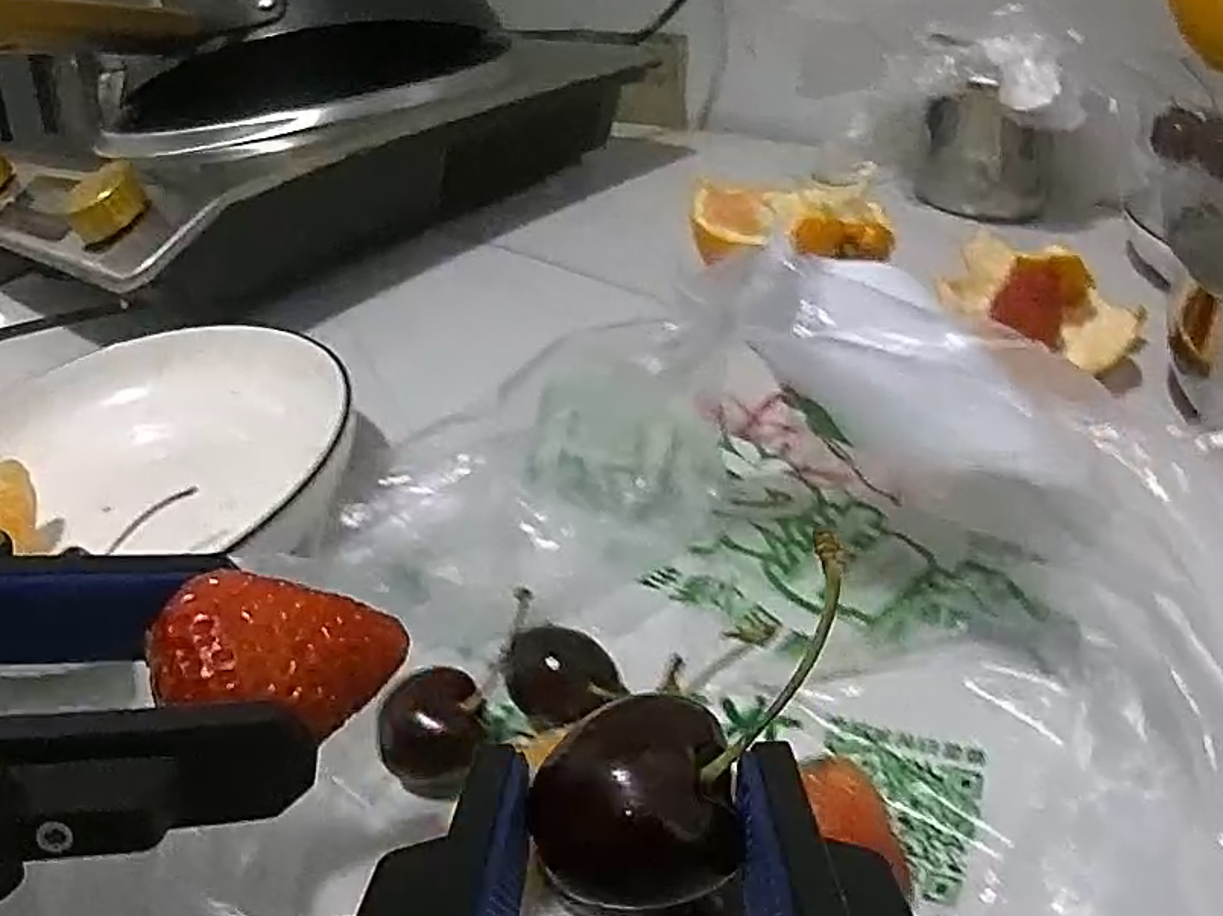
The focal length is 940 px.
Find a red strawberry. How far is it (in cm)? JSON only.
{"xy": [233, 635], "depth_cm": 12.6}
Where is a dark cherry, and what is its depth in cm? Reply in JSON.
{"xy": [629, 828], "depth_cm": 11.0}
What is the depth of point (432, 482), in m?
0.29
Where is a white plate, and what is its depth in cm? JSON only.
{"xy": [207, 438], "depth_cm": 33.3}
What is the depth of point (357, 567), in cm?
27.2
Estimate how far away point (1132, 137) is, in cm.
51.5
